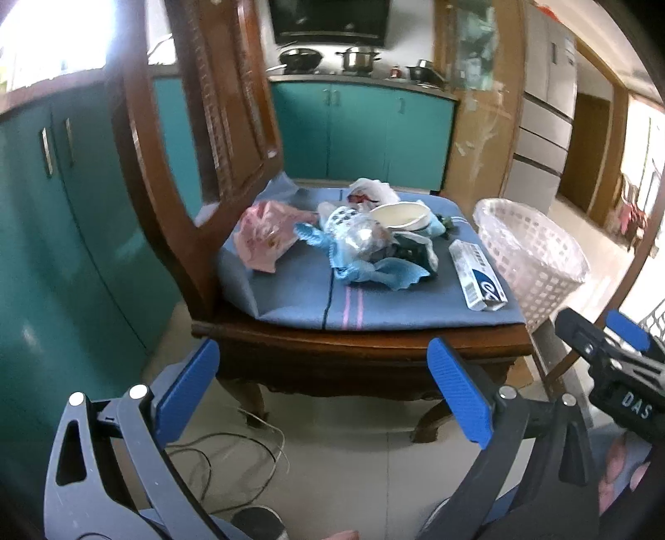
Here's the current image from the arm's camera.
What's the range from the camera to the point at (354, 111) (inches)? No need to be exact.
56 inches
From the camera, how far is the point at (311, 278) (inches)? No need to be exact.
13 inches
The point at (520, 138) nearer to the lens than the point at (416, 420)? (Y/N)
N
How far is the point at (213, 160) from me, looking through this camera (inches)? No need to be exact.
10 inches
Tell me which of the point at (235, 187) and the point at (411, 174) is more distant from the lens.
the point at (411, 174)
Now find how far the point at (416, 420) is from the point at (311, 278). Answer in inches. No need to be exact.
20 inches
